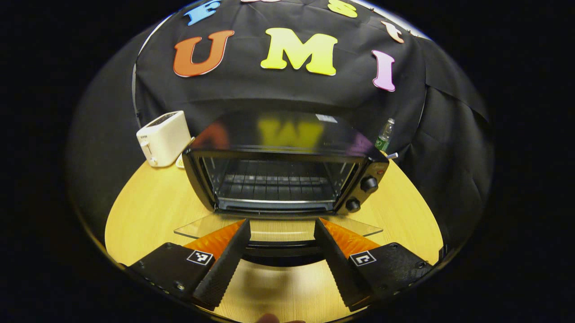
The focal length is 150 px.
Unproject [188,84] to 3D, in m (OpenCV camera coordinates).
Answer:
(-0.431, -0.408, 0.417)

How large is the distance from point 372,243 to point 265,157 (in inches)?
5.99

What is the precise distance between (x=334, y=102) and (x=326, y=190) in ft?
1.59

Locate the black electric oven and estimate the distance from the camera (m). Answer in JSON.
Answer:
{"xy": [278, 179], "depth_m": 0.310}

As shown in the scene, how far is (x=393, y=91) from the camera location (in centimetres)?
49.9

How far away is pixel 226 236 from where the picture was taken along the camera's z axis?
0.10m

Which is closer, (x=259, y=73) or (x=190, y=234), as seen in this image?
(x=190, y=234)

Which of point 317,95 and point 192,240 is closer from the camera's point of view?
point 192,240

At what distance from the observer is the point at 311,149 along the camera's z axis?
0.590 feet

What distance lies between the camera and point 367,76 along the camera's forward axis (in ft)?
1.55

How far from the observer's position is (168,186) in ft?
0.98

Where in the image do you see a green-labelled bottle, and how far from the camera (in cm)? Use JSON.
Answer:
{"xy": [382, 135], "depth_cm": 45.3}

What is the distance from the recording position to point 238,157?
0.17 m

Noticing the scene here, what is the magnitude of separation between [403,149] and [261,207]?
3.271ft

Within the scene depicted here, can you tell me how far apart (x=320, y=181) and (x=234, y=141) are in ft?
0.69

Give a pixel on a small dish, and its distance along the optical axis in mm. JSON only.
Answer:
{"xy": [180, 163], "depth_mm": 372}

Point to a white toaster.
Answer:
[163,137]

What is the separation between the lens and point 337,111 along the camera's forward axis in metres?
0.59

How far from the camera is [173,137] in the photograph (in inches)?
14.43

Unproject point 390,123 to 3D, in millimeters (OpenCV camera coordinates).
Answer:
(391, -180, 414)
